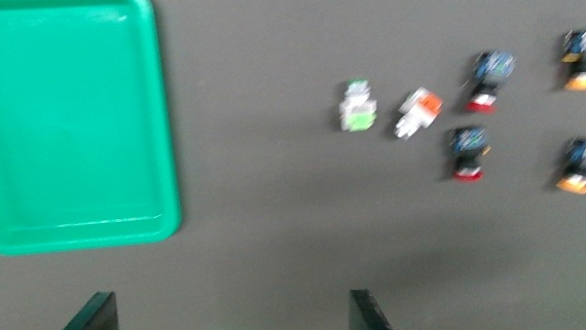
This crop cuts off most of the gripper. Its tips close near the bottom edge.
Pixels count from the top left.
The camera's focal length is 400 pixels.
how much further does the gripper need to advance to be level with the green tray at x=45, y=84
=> 34.3 cm.
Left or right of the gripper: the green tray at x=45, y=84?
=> Left.
